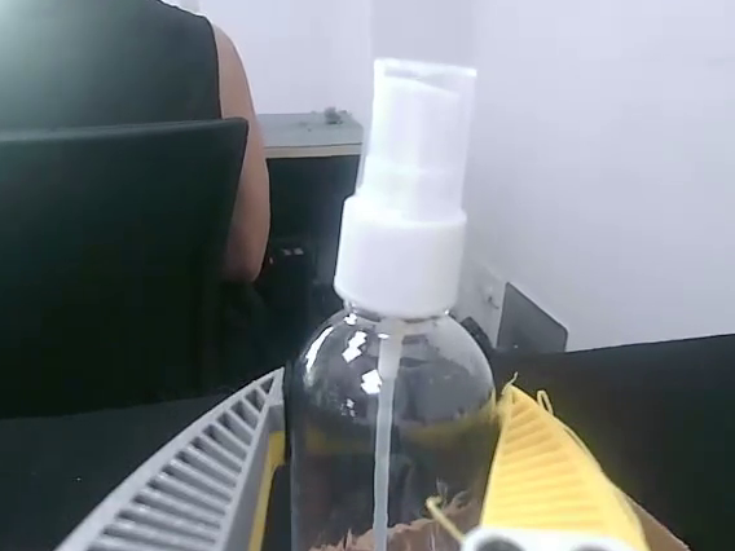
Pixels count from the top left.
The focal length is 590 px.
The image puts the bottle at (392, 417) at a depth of 10.9cm.
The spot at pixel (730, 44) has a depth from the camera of 74.5cm.
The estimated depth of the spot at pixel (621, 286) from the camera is 97.4cm.
